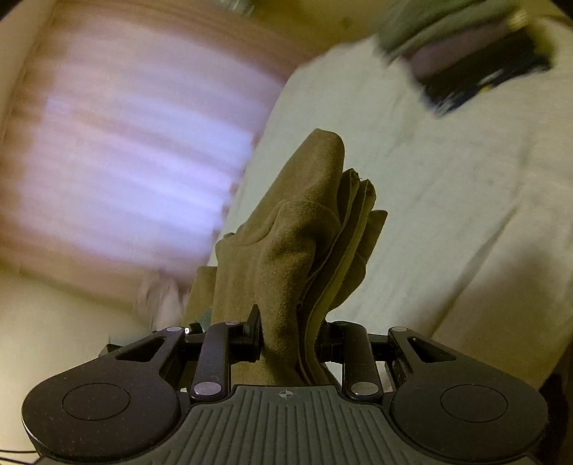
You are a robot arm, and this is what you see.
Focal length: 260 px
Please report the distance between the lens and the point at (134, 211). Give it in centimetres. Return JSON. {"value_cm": 177.6}
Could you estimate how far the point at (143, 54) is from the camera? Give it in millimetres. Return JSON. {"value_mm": 1316}
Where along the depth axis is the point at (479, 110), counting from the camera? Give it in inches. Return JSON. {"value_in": 14.4}
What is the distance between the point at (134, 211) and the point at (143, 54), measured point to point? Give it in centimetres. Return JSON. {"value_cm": 118.6}
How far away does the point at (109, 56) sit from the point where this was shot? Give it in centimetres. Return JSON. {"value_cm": 122.0}
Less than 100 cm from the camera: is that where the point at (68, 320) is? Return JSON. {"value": false}
